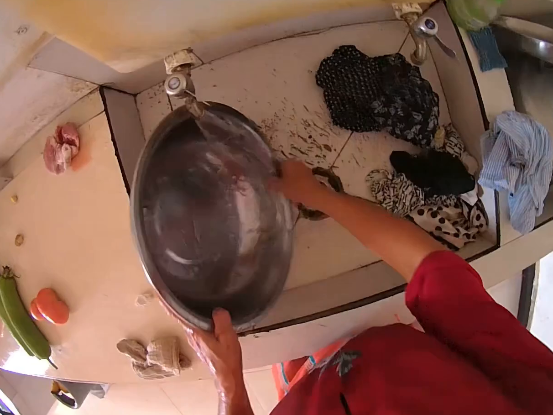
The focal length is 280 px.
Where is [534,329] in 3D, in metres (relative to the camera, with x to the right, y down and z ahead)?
(1.672, 0.774, 1.089)

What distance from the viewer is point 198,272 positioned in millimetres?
449

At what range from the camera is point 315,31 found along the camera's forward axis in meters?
0.50

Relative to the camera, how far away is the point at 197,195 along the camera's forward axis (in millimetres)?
495

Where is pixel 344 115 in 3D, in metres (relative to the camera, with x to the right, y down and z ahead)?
(0.133, -0.183, 0.525)

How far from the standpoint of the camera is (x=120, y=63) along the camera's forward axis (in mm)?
284

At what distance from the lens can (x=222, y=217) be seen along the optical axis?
516 millimetres

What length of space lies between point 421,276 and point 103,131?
547mm

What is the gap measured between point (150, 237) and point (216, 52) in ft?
1.29

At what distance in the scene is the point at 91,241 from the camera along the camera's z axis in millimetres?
463

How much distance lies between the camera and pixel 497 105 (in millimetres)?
397

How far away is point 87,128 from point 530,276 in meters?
2.14

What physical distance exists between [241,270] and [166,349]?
23.4 centimetres

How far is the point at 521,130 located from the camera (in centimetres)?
33.4

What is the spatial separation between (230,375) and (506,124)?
0.59 m

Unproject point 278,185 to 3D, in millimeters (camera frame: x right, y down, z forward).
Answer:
(3, -40, 510)

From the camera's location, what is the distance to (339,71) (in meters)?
0.48
